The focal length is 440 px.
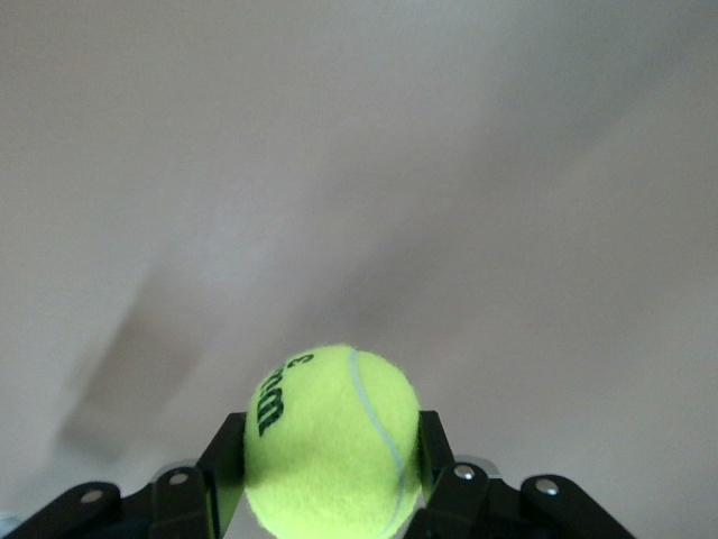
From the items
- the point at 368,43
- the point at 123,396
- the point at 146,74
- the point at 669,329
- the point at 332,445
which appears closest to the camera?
the point at 332,445

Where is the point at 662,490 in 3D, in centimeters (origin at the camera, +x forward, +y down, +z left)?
(41.1, 20.9, -28.8)

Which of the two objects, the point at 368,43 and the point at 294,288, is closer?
the point at 368,43

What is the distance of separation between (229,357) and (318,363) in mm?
282

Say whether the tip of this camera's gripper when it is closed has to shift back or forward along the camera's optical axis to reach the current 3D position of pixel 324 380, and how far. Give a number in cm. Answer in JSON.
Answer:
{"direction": "back", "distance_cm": 2.5}

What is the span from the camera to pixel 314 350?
0.159 meters

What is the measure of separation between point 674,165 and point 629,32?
94 millimetres

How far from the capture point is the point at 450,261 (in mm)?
341

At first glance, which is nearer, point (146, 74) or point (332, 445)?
point (332, 445)

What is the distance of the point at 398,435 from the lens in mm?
132

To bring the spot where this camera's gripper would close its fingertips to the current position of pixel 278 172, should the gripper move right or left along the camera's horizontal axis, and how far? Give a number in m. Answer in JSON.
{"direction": "left", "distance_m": 0.052}

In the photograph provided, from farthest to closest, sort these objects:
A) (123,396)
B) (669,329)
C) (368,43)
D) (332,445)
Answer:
(123,396) > (669,329) > (368,43) > (332,445)

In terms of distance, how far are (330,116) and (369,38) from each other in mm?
56

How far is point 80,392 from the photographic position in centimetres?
44.1

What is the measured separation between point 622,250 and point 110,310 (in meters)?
0.435

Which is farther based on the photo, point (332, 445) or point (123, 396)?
point (123, 396)

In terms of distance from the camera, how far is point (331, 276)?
1.175 ft

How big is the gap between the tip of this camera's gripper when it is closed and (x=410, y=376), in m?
0.235

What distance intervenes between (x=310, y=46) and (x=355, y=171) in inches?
3.47

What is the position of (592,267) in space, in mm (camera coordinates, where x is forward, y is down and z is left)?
(331, -3, -177)

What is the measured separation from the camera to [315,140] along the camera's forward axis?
315 mm

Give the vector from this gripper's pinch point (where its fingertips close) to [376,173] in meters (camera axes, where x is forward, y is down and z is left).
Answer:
(0.156, -0.132, -0.022)

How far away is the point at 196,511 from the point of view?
9.6 centimetres

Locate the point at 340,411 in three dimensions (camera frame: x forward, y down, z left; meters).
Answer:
(0.131, 0.042, 0.006)

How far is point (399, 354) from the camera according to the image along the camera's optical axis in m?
0.381

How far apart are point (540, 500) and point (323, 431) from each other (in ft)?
0.195

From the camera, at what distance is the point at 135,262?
1.220 feet
